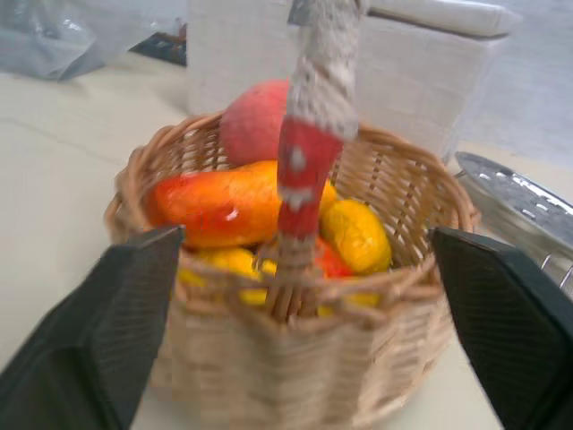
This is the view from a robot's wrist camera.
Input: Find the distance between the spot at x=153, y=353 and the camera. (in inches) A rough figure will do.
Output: 3 inches
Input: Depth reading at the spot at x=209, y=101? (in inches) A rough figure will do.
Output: 19 inches
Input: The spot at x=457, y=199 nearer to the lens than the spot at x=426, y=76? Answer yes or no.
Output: Yes
